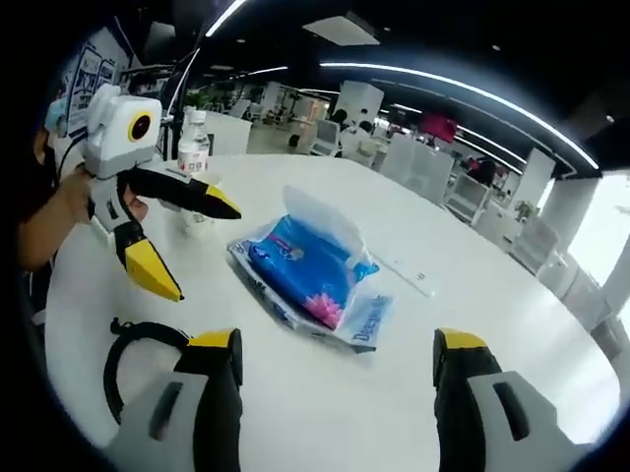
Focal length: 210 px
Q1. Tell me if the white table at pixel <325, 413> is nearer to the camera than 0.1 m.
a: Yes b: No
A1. b

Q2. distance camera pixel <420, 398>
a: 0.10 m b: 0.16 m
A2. b

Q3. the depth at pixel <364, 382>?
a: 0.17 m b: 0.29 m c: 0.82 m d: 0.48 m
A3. a

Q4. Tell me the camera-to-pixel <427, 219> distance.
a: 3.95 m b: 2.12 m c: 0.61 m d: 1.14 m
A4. c

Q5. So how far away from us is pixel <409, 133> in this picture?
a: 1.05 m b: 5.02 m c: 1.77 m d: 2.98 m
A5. d

